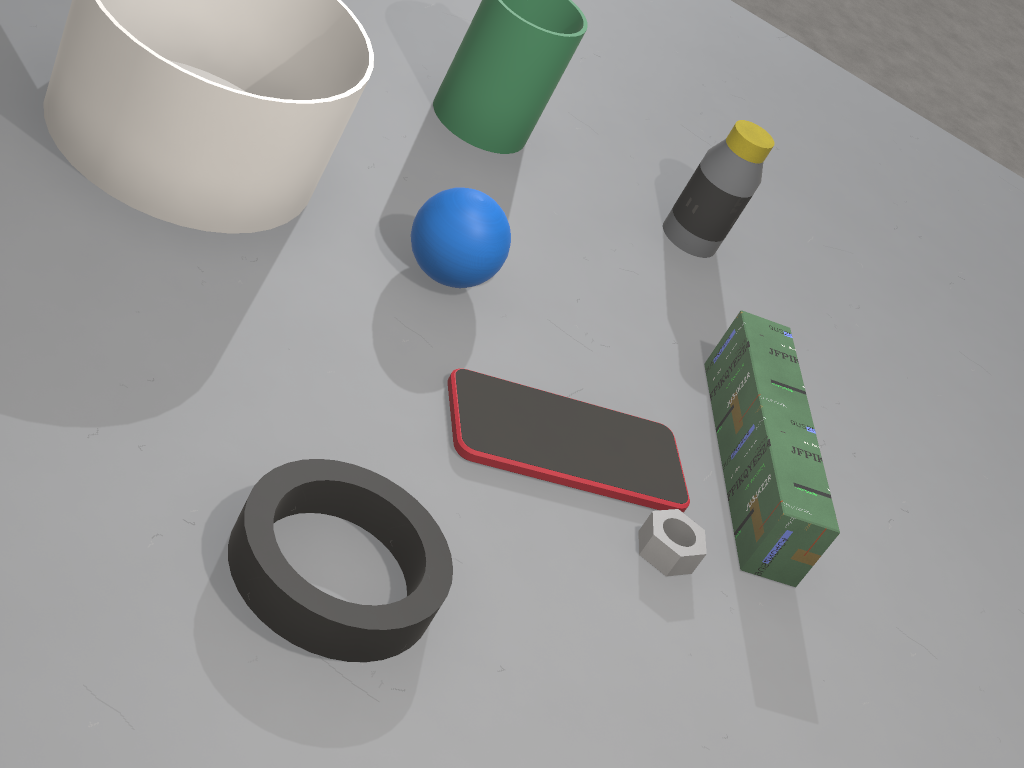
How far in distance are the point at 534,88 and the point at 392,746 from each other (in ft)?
1.729

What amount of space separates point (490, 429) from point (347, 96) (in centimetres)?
20.1

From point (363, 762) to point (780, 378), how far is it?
0.394 m

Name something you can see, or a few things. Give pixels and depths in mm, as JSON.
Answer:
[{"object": "ball", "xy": [460, 237], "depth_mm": 968}, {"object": "nut", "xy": [672, 542], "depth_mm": 896}]

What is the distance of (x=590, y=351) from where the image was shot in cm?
102.4

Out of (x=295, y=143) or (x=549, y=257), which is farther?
(x=549, y=257)

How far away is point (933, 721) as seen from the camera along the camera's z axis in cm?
90.8

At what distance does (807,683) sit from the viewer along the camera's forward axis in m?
0.886

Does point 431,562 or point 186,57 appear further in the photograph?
point 186,57

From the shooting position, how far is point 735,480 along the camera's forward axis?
0.972 m

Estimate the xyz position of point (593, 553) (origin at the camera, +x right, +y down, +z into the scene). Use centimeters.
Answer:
(4.3, 9.0, 88.8)

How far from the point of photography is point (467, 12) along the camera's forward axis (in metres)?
1.286

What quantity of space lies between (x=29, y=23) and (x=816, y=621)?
587mm

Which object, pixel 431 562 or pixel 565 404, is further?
pixel 565 404

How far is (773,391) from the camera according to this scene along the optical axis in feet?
3.238

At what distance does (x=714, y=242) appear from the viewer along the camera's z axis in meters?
1.160

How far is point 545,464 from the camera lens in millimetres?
912

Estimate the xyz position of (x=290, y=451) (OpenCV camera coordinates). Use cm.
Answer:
(-11.2, 3.4, 84.5)
